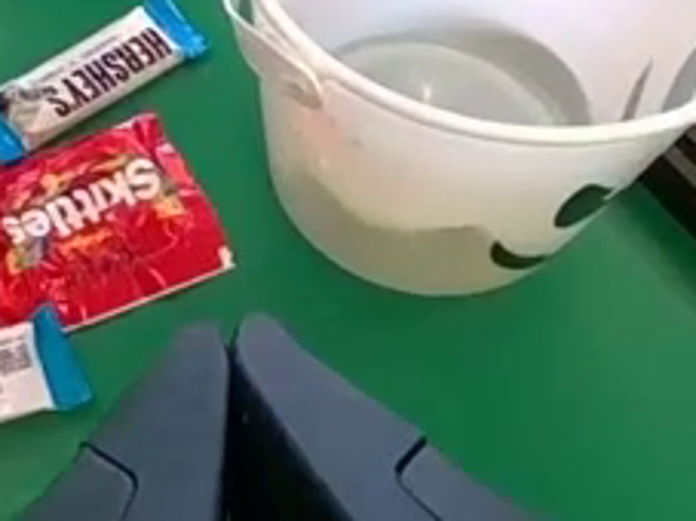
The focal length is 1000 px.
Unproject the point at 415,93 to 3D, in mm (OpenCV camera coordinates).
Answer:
(23, -62, 376)

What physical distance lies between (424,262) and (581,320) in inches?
2.40

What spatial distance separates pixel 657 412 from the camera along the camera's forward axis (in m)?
0.335

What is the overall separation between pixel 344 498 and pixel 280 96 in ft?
0.713

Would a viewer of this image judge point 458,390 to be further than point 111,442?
Yes

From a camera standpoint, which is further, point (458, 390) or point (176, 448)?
point (458, 390)

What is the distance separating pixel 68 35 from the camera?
0.370 m

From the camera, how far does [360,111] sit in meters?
0.243

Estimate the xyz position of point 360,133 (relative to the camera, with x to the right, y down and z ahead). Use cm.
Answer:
(0.2, -3.2, 25.4)

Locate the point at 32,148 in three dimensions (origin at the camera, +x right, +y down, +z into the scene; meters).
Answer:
(-0.112, -0.040, 0.340)

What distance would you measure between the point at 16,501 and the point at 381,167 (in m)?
0.144

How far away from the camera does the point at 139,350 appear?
0.316m

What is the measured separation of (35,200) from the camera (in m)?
0.325

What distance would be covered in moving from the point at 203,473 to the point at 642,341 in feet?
0.964

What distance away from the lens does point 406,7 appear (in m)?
0.370

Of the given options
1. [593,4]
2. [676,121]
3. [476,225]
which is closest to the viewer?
[676,121]

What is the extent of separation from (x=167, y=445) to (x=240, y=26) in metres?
0.194

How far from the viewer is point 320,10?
1.145 feet

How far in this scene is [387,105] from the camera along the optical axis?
0.773ft

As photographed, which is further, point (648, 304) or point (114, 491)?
point (648, 304)

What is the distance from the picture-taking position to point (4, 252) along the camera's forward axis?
31.6 centimetres

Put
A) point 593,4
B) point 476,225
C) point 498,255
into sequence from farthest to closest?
point 593,4
point 498,255
point 476,225

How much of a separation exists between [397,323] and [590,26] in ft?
0.397
